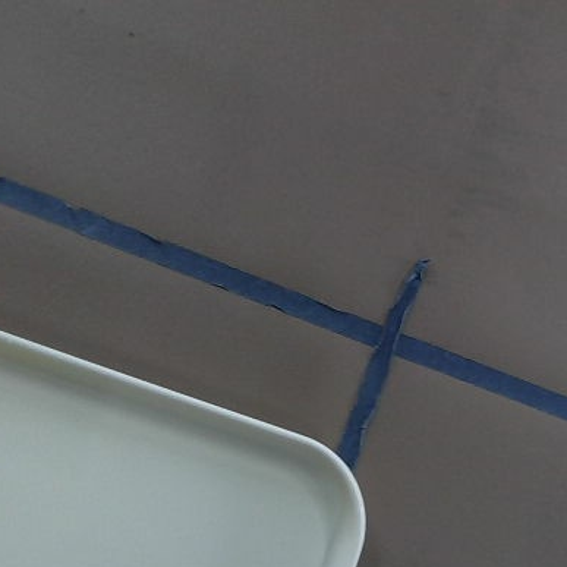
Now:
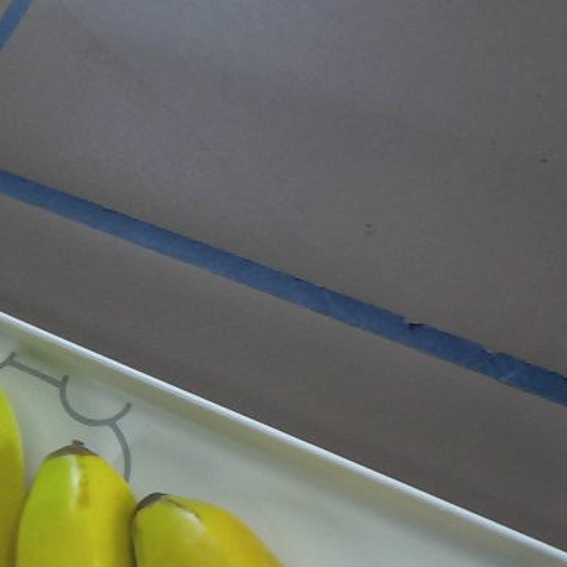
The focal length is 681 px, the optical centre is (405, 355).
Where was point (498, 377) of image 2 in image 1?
[79, 230]
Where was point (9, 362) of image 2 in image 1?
out of view
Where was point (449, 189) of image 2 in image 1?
[35, 49]
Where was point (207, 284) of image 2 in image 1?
out of view
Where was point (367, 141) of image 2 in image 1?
out of view
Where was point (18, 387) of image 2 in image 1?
out of view
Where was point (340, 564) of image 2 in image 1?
out of view
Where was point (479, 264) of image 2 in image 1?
[64, 125]
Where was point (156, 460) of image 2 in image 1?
out of view
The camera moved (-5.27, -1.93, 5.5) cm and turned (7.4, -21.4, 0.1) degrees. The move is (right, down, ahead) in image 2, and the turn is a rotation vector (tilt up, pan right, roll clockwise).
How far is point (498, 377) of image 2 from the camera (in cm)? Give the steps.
Same point in image 1: (79, 230)
Lens distortion: small
Without the rotation = (79, 230) rotated by (-7.4, 21.4, -0.1) degrees = (358, 328)
Shift in x = 358 - 498 = -140 px
Pixels from centre = 358 - 405 = -47 px
Depth = (focal length * move right - pixels from centre * move ahead) / shift = (681 * (-5.27) - (-47) * 5.5) / (-140) = (-3588.87 - (-258.5)) / (-140) = -3330.37 / (-140) = 23.8 cm
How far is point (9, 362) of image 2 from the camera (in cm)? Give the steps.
Same point in image 1: out of view, so can't triangulate
Depth by eye: about 26.2 cm
